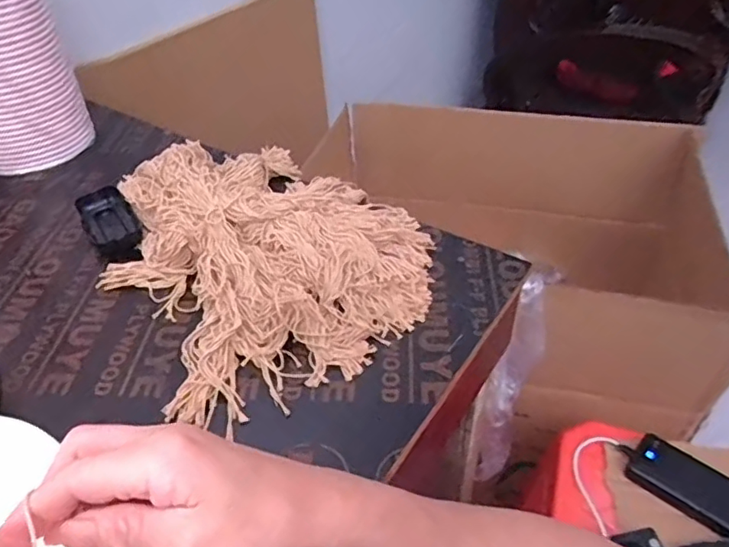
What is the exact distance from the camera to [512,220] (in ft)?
4.288

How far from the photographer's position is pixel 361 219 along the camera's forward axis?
0.613 meters

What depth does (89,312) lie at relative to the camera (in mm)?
564

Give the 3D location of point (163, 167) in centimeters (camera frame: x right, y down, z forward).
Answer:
(-23.1, -12.1, 65.6)

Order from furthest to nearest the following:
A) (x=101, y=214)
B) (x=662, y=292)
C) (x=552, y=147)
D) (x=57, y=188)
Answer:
(x=662, y=292) → (x=552, y=147) → (x=57, y=188) → (x=101, y=214)

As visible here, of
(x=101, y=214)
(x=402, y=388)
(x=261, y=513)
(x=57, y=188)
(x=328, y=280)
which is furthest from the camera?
(x=57, y=188)

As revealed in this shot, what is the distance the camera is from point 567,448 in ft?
2.625

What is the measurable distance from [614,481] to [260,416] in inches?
21.09

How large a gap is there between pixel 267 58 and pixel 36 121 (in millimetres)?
821

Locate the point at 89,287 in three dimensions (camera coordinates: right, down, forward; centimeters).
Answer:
(-28.4, 1.5, 59.1)

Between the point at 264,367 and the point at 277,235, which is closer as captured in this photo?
the point at 264,367

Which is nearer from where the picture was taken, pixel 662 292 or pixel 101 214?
pixel 101 214

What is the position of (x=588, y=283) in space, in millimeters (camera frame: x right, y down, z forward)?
(527, 22, 1346)

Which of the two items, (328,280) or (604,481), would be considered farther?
(604,481)

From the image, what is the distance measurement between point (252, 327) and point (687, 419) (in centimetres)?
71.3

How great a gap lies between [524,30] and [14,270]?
6.674 ft

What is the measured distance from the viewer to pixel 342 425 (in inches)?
18.09

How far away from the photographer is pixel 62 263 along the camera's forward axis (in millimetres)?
624

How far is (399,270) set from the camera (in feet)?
1.853

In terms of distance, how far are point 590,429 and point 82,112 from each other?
0.846 metres

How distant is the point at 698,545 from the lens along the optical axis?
68.2 centimetres

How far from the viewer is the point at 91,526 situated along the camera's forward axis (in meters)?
0.251

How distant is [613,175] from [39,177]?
101.0cm
